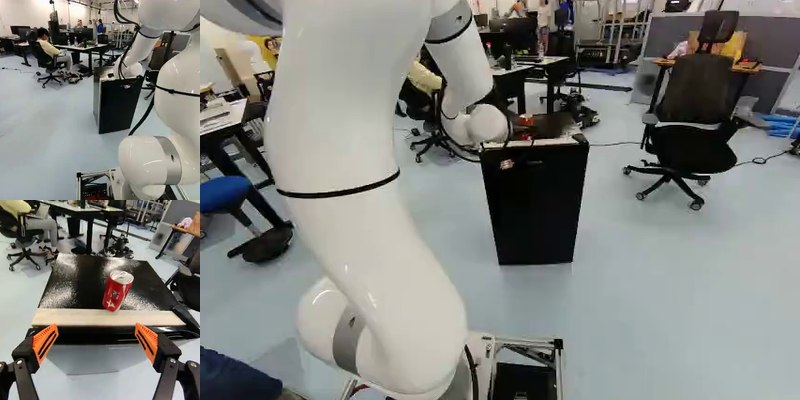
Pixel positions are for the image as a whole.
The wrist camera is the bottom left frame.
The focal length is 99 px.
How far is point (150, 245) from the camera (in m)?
2.99
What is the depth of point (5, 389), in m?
0.10
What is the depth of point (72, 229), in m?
2.83
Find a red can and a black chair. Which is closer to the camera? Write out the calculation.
Red can: pixel (117, 291), depth ≈ 23.0 cm
Black chair: pixel (198, 294), depth ≈ 100.1 cm
Depths: 23.0 < 100.1
Closer to the camera: red can
